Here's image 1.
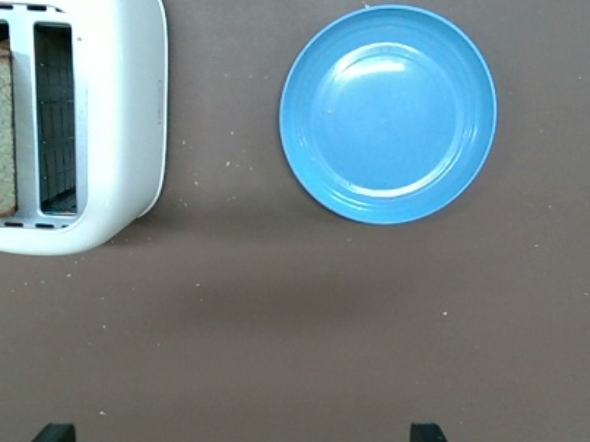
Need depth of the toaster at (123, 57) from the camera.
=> 382 millimetres
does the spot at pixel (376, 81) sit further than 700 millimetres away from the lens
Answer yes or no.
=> no
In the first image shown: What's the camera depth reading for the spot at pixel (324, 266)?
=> 572 millimetres
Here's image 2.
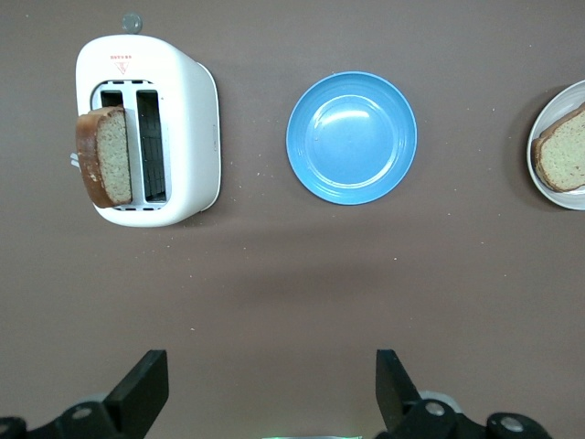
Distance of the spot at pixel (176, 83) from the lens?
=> 400 millimetres
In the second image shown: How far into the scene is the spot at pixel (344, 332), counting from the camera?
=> 629 millimetres
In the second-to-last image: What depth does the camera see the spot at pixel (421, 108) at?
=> 532 millimetres
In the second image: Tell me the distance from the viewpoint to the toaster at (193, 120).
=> 427 millimetres
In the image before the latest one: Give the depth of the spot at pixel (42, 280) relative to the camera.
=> 566 millimetres
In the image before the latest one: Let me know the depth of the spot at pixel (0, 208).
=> 363 millimetres
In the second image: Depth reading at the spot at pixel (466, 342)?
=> 628 millimetres
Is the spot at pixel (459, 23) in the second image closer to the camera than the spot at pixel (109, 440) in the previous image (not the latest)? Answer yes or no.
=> yes
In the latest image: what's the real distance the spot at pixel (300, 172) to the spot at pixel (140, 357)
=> 449 millimetres
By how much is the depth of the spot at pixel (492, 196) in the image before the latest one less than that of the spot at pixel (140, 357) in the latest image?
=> 86 millimetres
